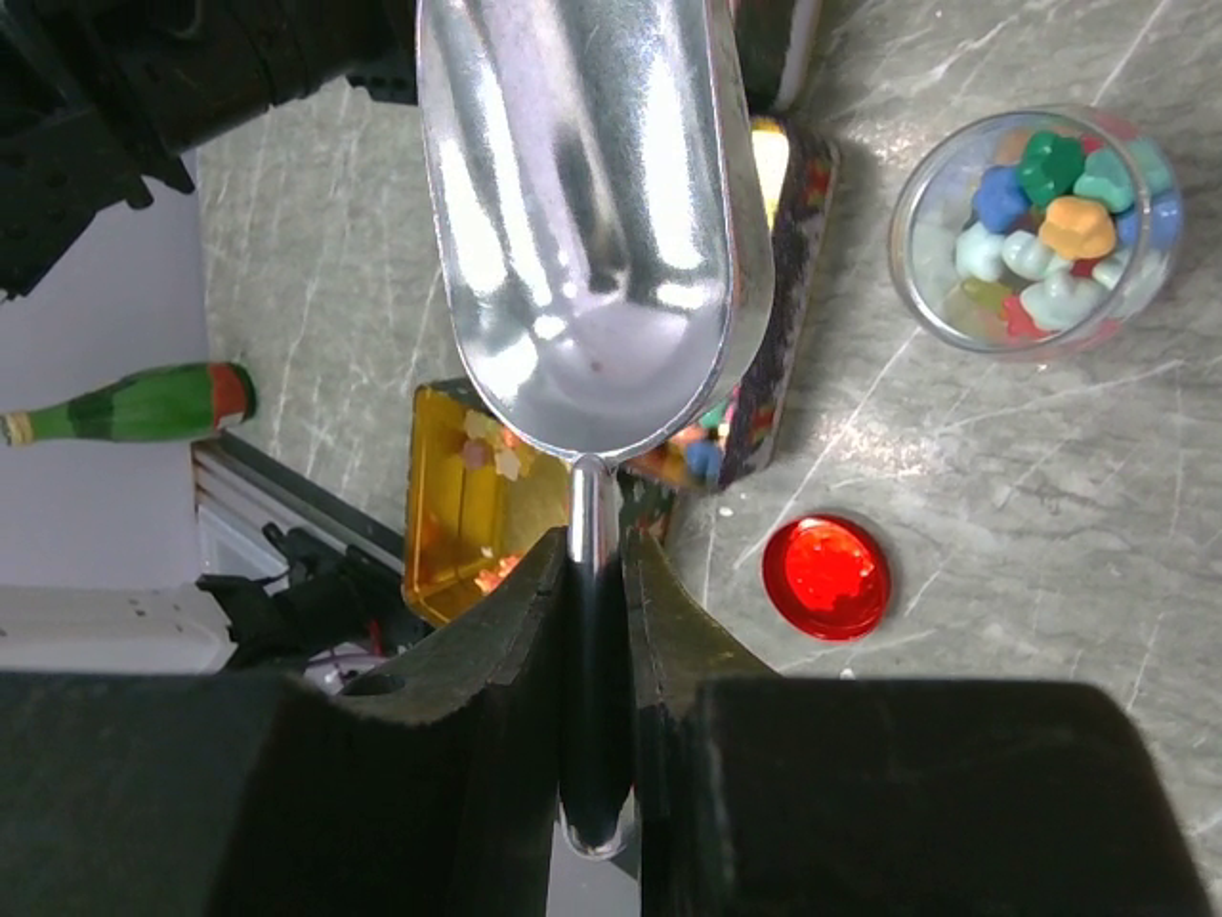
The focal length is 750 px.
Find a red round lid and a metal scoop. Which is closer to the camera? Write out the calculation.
Red round lid: pixel (825, 568), depth ≈ 38.0 cm
Metal scoop: pixel (596, 186), depth ≈ 12.3 cm
Comparison: 12.3 < 38.0
Closer: metal scoop
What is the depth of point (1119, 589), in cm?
30.6
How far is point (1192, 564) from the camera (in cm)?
28.9
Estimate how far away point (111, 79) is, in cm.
27.0
